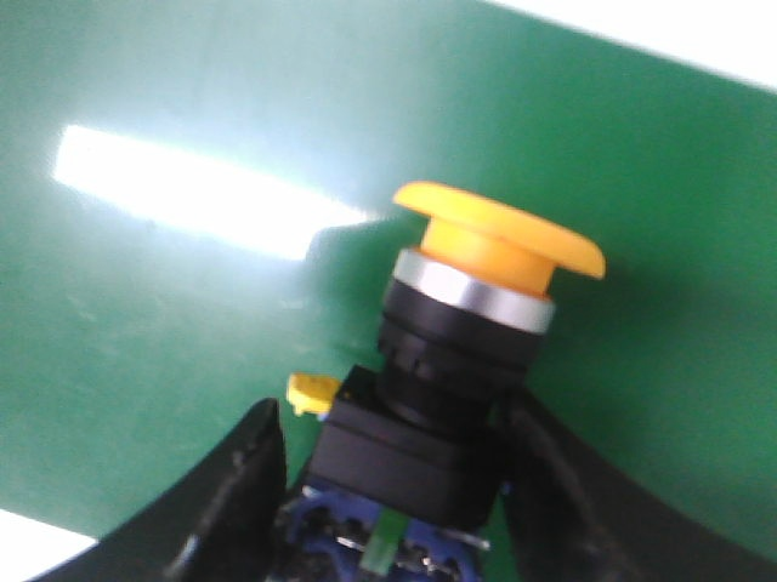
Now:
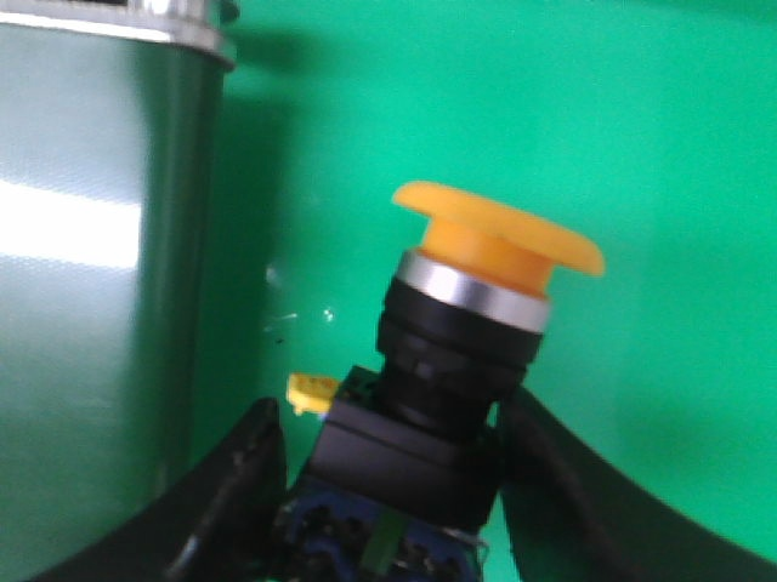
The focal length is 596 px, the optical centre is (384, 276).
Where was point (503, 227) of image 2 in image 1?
moved
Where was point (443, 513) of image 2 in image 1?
on the gripper
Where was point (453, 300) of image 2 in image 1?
moved
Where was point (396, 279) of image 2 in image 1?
moved
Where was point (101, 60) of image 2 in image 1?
out of view
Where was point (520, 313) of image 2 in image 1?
moved
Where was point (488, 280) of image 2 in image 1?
moved
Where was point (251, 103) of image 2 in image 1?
out of view
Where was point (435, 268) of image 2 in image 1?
moved
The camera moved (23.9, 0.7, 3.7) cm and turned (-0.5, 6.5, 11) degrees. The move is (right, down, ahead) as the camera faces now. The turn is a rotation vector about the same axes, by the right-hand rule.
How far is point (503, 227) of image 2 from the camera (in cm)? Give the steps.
Same point in image 1: it moved, so can't triangulate
Depth by eye ≈ 9.9 cm
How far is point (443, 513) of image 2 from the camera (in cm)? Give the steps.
Same point in image 1: it moves with the camera, so can't triangulate
Depth by eye ≈ 8.9 cm
